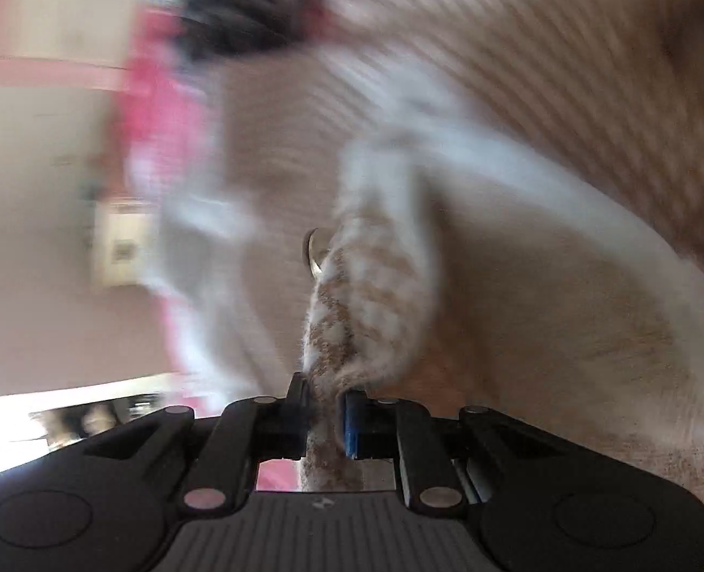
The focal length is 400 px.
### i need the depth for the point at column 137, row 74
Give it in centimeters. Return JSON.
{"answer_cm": 91.6}

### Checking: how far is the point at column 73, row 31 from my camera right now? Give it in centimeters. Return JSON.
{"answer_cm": 75.7}

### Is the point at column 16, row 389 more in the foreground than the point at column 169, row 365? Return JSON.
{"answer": true}

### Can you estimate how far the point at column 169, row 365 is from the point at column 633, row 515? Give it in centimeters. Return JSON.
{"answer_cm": 172.8}

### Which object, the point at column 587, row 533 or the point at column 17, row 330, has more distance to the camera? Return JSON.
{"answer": "point at column 17, row 330"}

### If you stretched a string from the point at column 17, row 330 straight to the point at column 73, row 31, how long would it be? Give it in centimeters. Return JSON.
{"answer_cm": 114.8}

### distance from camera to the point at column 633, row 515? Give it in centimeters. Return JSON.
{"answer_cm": 4.6}

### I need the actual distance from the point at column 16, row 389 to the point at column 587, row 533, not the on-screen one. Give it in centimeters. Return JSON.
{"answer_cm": 172.4}

